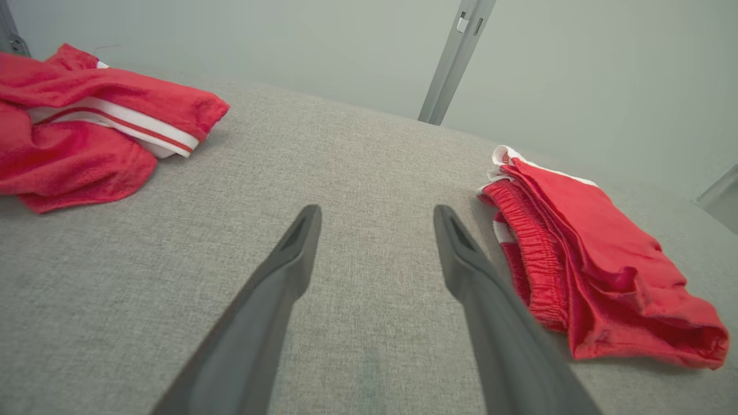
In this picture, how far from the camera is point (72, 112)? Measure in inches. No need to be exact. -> 7
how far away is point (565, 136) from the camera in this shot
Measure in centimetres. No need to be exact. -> 77
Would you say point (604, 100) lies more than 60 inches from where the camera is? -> no
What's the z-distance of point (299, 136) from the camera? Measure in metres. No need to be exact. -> 0.28
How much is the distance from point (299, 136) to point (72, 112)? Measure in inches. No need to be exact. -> 7
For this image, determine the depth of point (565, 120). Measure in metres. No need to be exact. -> 0.74
